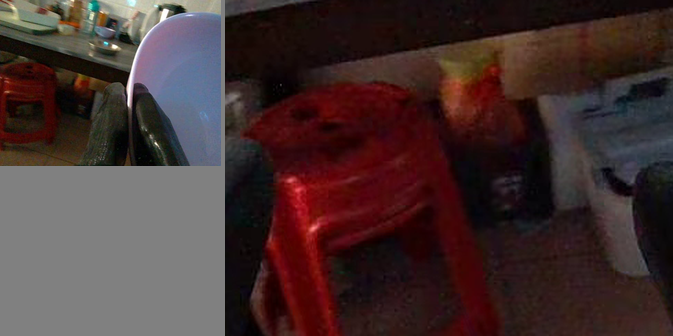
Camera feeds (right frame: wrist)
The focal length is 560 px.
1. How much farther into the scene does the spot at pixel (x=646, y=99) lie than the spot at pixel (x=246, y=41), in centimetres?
Along the optical axis, the spot at pixel (x=646, y=99) is offset behind the spot at pixel (x=246, y=41) by 53.8 centimetres.
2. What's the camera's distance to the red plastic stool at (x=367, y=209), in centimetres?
By my estimate, the red plastic stool at (x=367, y=209) is 75.1 centimetres from the camera.
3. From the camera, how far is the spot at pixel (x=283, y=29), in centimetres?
The spot at pixel (x=283, y=29) sits 55.2 centimetres from the camera.
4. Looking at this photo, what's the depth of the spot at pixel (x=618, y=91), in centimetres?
Along the camera's viewing axis, the spot at pixel (x=618, y=91) is 108.6 centimetres out.
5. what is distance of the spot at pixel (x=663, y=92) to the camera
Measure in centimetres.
By my estimate, the spot at pixel (x=663, y=92) is 109.6 centimetres from the camera.
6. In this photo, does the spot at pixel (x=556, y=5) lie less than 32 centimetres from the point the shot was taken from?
no
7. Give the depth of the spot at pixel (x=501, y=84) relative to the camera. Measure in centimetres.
The camera is separated from the spot at pixel (x=501, y=84) by 117.0 centimetres.
